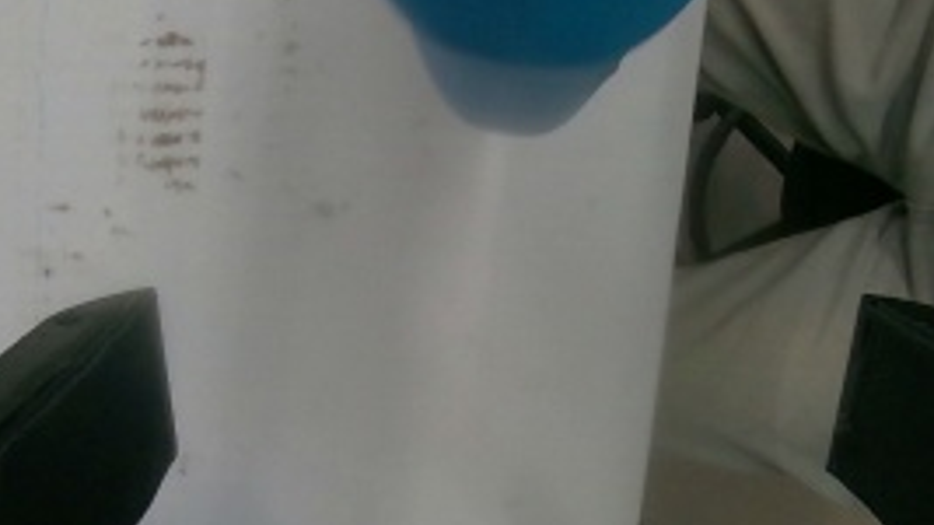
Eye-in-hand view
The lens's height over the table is 35.3 cm.
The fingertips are 24.0 cm off the table.
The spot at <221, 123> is 0.0 cm above the table.
